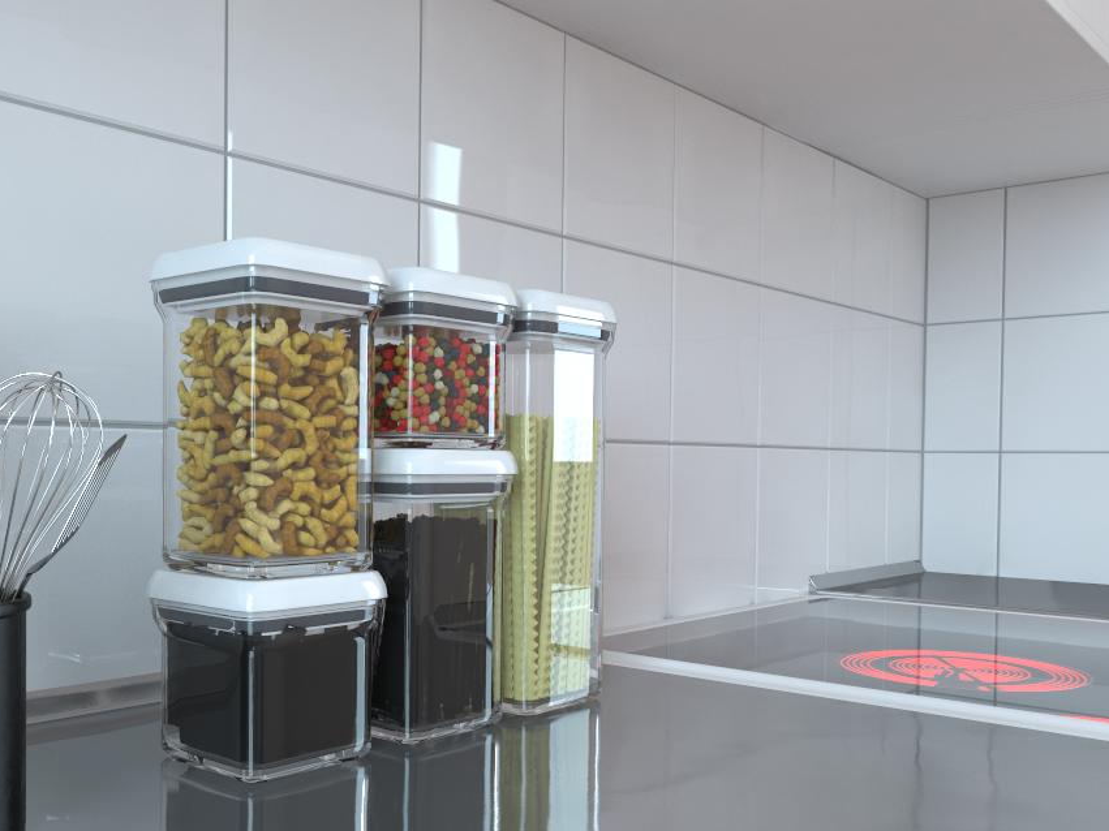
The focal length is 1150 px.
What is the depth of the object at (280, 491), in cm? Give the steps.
Endpoints: (270, 239), (266, 779)
Real size: about 31.8 cm
Size in pixels = sqrt((270 - 266)^2 + (779 - 239)^2) = 540 px
Distance = focal length * real size / size in pixels = 1150 * 31.8 / 540 = 67.7 cm
